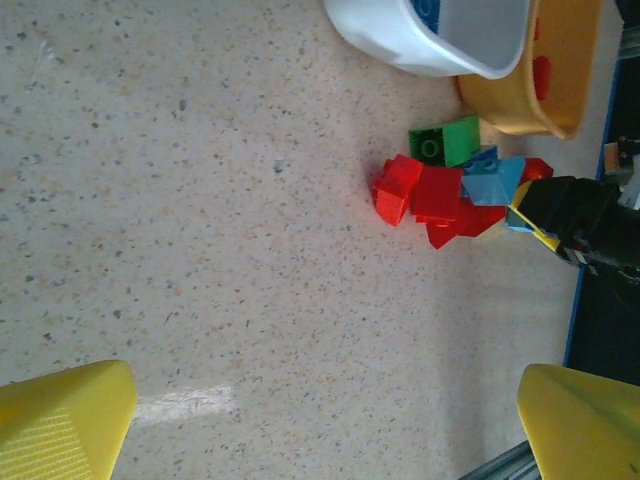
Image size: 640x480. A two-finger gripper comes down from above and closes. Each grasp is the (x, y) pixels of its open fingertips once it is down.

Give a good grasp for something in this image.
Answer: [[358, 214], [402, 152]]

